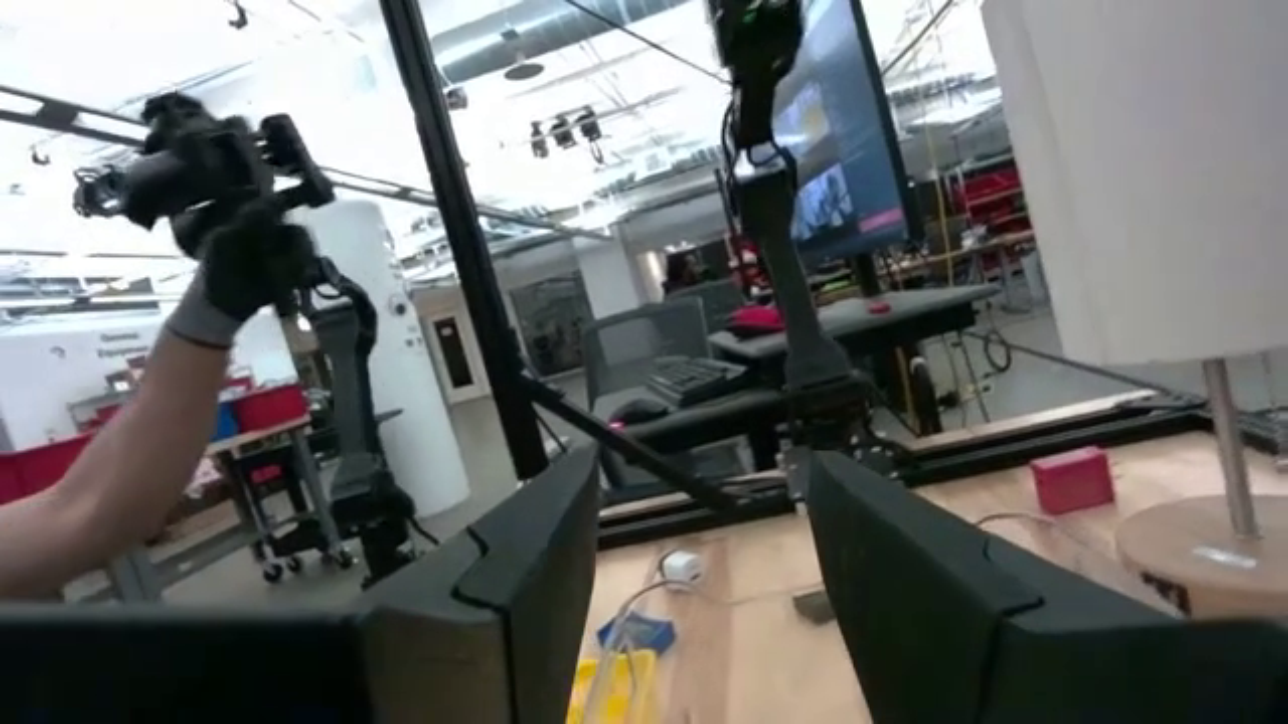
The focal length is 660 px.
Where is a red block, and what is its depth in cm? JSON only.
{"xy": [1071, 473], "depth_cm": 60.0}
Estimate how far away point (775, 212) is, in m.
0.794
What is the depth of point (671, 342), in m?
2.379
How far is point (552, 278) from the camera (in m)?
5.163
